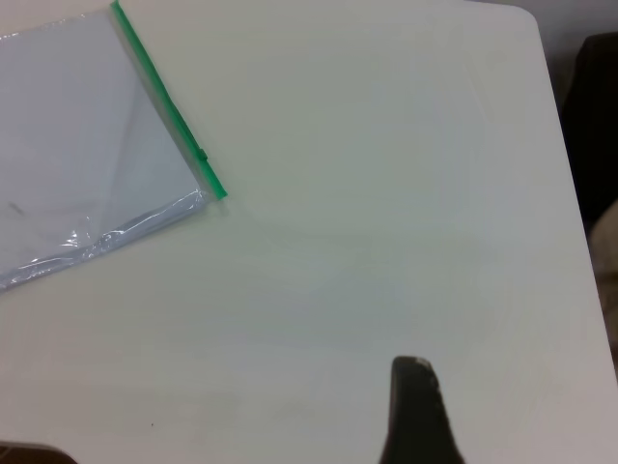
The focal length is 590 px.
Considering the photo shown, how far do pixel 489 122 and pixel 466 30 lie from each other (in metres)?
0.142

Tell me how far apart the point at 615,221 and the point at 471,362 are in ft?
1.118

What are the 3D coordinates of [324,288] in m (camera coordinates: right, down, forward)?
(0.019, 0.046, 0.516)

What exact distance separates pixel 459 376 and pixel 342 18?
435 mm

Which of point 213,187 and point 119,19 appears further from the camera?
point 119,19

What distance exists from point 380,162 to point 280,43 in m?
0.194

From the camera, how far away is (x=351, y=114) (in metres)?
0.621

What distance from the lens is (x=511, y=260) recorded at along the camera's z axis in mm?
544

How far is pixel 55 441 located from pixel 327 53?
0.473 meters

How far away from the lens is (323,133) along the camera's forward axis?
60.4 centimetres

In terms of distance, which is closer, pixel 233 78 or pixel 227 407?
pixel 227 407

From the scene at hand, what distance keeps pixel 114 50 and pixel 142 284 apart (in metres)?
0.285

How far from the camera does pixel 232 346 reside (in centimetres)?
48.4

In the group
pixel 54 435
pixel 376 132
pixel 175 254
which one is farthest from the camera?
pixel 376 132

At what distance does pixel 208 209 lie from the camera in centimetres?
54.8

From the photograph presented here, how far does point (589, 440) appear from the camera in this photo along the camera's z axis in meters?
0.466

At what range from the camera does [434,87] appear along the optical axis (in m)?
0.650

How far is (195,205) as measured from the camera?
1.801 feet

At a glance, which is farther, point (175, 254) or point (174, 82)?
point (174, 82)

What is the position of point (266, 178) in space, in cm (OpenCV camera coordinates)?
(-3.6, -5.7, 57.1)

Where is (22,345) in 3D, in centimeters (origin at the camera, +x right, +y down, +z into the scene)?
(-22.4, 8.7, 47.2)

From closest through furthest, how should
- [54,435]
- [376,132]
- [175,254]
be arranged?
1. [54,435]
2. [175,254]
3. [376,132]

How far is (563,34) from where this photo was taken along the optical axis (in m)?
0.879
